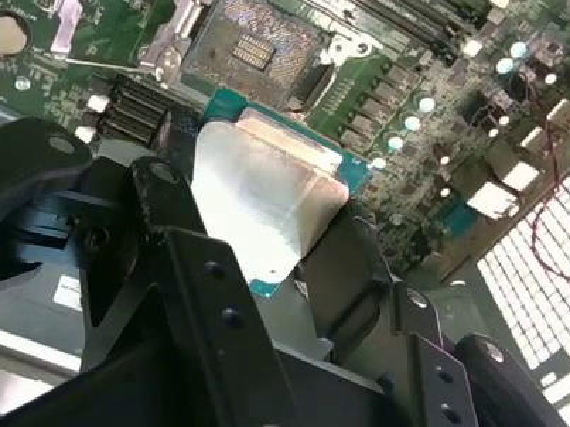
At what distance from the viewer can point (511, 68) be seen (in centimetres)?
29.3

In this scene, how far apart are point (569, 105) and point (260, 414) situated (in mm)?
288

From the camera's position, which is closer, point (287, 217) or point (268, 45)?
point (287, 217)

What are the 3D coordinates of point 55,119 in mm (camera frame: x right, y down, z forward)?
(-127, -52, 300)

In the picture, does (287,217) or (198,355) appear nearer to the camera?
(198,355)

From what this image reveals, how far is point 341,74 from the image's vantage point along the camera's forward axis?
296 millimetres

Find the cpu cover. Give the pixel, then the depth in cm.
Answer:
[108,4], 26.6 cm

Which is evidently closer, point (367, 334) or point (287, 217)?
point (367, 334)

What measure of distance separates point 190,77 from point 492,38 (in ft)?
0.503

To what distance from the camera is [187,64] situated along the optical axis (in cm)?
28.2

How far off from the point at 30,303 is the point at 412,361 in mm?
167

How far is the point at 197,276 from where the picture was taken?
81mm

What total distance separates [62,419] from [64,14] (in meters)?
0.204

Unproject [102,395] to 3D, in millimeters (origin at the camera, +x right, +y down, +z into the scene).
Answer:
(-22, 22, 65)

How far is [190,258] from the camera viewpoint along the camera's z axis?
0.276ft

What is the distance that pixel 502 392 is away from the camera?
0.355ft

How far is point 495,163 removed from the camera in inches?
12.53

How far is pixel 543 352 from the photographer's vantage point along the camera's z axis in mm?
268
